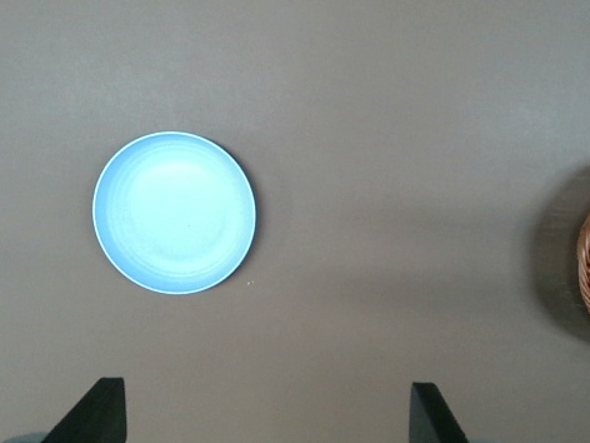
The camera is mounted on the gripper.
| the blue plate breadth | 200 millimetres |
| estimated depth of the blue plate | 603 millimetres |
